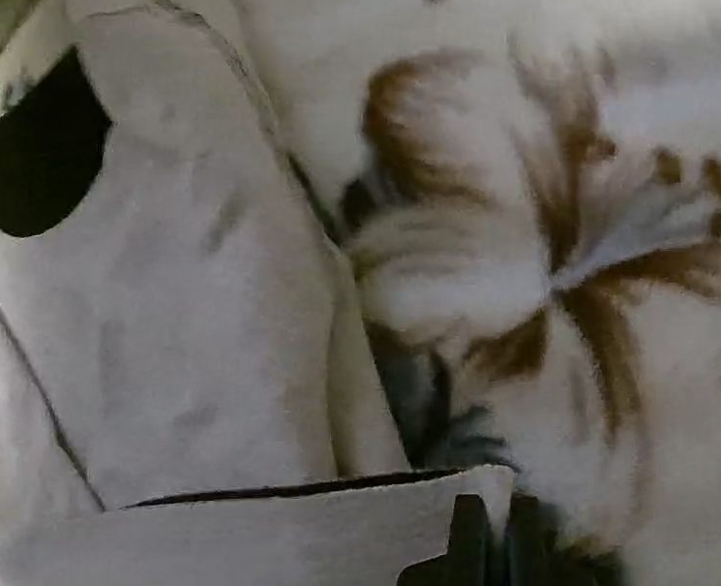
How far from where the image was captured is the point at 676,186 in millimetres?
130

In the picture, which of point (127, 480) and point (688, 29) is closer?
point (688, 29)

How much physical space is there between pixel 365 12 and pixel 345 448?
136 mm

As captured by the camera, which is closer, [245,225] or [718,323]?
[718,323]

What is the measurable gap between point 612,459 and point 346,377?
0.246ft

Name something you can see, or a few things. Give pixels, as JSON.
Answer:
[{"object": "garment", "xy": [161, 285]}]

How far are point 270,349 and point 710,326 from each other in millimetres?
117

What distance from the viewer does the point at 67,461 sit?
23.8 cm

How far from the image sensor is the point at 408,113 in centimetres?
17.1

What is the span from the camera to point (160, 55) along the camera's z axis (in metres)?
0.19

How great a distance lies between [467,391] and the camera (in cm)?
15.5

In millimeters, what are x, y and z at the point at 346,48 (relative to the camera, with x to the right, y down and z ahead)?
(-8, -79, 185)

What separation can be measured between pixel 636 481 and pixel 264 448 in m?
0.10

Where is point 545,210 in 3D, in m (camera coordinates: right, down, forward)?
(0.046, -0.022, 0.147)

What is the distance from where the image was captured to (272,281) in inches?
6.74

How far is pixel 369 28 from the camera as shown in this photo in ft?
0.59

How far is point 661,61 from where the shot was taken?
0.438ft
